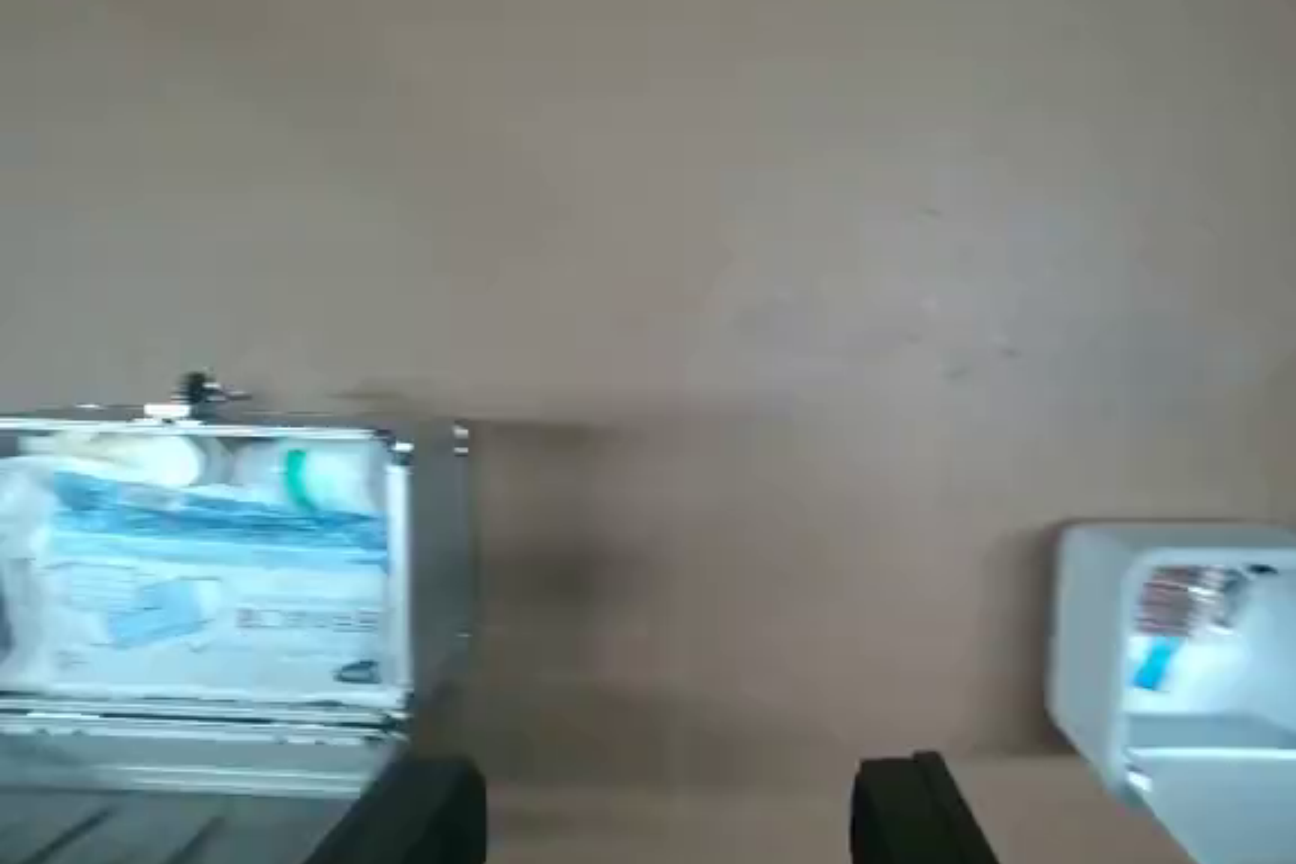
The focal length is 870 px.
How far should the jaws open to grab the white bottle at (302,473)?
approx. 3.8 centimeters
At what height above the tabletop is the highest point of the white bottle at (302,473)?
approx. 11.1 centimeters
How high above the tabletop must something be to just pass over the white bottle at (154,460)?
approx. 10.5 centimeters
